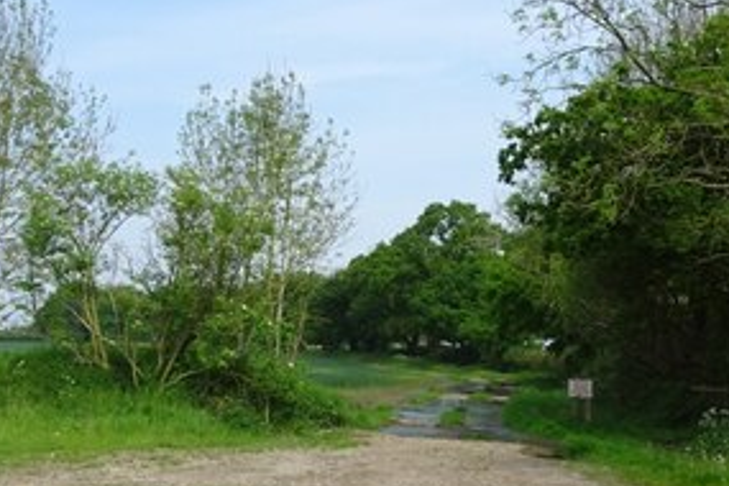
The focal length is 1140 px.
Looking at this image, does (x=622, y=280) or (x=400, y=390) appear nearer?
(x=622, y=280)

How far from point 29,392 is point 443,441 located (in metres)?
7.75

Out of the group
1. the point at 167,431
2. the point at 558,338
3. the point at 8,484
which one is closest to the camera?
the point at 8,484

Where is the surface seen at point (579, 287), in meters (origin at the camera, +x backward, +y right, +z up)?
(-27.22, 5.15, -1.07)

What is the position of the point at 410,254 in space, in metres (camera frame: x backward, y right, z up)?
(-76.90, 3.13, -0.76)

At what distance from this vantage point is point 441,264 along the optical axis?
7496 cm

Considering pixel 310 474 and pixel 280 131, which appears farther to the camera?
pixel 280 131

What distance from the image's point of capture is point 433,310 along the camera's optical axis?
70.3 metres

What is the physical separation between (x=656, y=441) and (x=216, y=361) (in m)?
8.26

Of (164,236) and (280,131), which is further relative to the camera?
(280,131)

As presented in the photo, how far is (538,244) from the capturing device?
1347 inches

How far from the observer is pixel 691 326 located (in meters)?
24.7

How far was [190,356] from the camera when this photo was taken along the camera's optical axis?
846 inches

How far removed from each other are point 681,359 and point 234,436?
10607 millimetres

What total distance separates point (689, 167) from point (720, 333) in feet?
28.0

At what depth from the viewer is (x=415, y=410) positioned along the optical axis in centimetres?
3280

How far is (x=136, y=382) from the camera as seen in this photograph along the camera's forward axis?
21174mm

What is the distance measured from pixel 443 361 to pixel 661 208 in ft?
173

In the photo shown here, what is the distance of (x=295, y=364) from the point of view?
23.9m

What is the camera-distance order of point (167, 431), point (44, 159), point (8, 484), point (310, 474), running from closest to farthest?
1. point (8, 484)
2. point (310, 474)
3. point (167, 431)
4. point (44, 159)

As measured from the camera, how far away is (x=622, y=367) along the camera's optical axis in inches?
1067

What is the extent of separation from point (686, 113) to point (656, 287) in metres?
8.22

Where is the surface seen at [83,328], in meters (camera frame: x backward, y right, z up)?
(-21.82, -5.36, -1.63)
